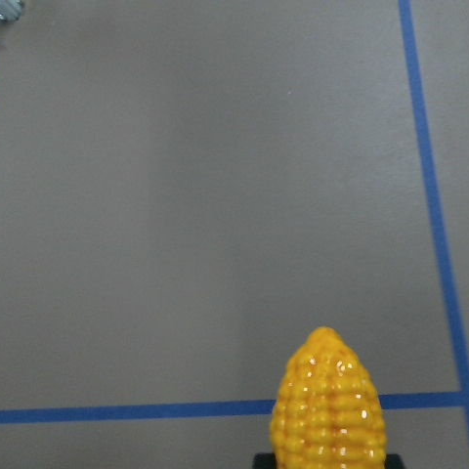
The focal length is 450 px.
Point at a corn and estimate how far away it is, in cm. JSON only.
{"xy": [327, 425], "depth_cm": 15.8}
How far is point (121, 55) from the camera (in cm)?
41.8
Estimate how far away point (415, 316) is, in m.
0.322
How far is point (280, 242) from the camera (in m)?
0.350
